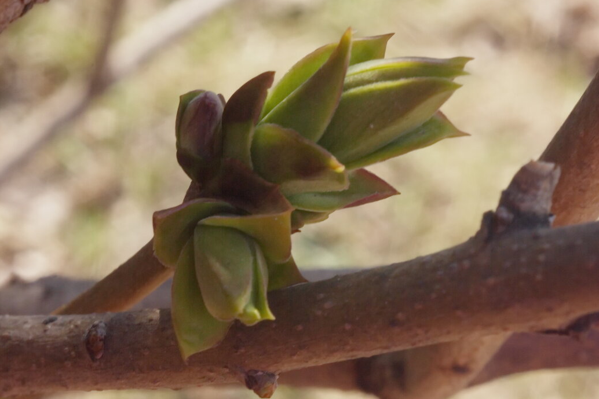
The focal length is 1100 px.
Let's figure out how wide the young green leaf at (383, 114) is.
=> around 0.005 m
Say how far the young green leaf at (383, 114) is from the knot on branch at (523, 201).
=> around 0.014 m
